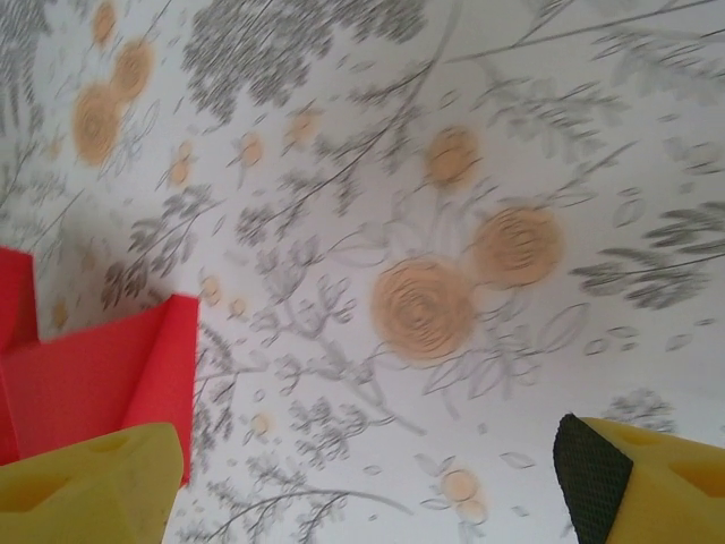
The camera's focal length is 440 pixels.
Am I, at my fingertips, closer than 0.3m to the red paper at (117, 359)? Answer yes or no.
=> yes
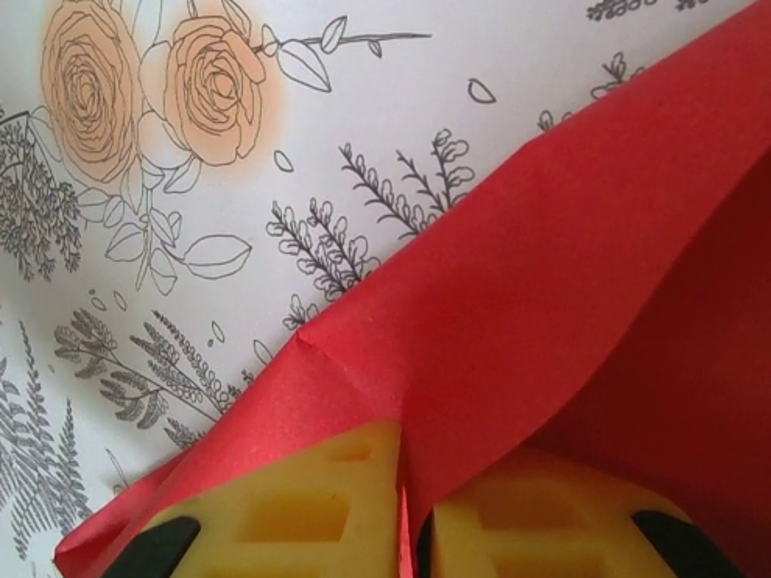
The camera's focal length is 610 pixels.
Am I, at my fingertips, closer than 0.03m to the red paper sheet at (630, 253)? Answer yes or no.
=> no
